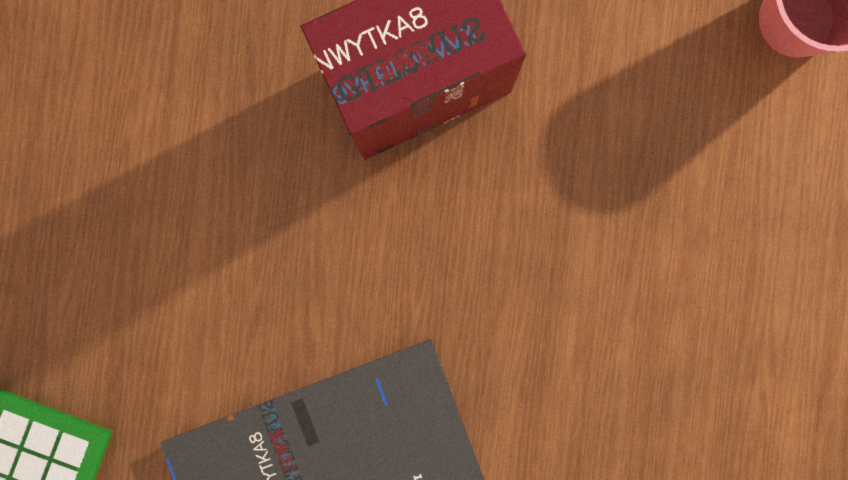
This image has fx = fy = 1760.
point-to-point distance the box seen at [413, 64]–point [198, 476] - 30.8 cm
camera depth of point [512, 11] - 106.8 cm
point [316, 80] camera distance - 106.8 cm
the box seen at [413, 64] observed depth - 88.8 cm
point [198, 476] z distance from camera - 104.8 cm
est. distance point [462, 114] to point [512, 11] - 7.0 cm
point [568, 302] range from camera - 106.4 cm
